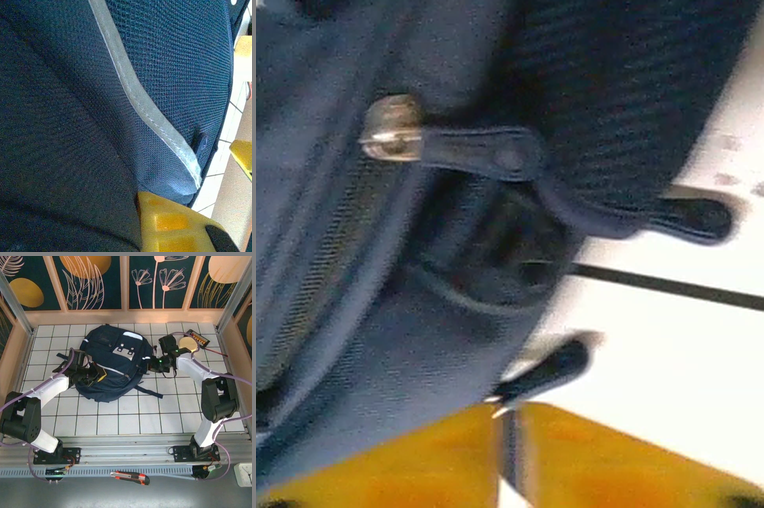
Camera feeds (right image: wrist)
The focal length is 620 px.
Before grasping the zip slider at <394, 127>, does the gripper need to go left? yes
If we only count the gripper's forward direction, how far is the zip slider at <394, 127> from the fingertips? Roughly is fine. Looks like 5 centimeters.
